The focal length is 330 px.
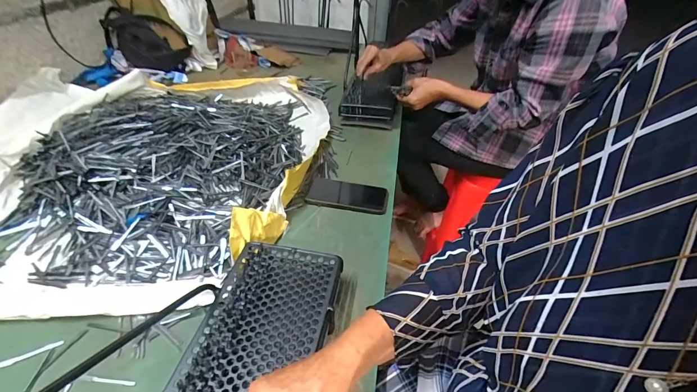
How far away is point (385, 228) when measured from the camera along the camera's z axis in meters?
0.602

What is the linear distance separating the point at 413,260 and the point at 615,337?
1.105 metres

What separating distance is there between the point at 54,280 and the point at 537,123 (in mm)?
996

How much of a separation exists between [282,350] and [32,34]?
1.229 meters

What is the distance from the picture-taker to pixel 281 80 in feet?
3.301

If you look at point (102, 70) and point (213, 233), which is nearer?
point (213, 233)

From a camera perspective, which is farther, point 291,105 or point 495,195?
point 291,105

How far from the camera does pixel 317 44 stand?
1.383 m

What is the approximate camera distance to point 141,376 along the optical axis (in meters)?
0.407

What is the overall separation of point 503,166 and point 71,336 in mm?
987

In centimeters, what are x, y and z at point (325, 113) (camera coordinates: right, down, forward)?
(-6.6, -23.3, 92.0)

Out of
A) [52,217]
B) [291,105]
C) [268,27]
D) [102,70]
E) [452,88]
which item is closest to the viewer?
[52,217]

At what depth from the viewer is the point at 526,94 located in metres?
0.737

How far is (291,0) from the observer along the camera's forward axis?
216.0 centimetres

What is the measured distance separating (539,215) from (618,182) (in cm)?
7.1

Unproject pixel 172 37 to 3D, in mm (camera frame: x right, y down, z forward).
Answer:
(-662, -594, 1222)

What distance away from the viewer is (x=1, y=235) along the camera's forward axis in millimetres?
586

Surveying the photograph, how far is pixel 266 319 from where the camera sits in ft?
1.305

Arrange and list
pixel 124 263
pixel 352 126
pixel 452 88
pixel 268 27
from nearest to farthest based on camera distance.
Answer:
pixel 124 263 < pixel 452 88 < pixel 352 126 < pixel 268 27

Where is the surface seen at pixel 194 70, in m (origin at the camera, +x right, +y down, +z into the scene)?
(-0.590, -0.482, 1.248)

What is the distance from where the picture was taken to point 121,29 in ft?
3.898

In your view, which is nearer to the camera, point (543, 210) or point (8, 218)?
point (543, 210)

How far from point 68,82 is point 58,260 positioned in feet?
2.776
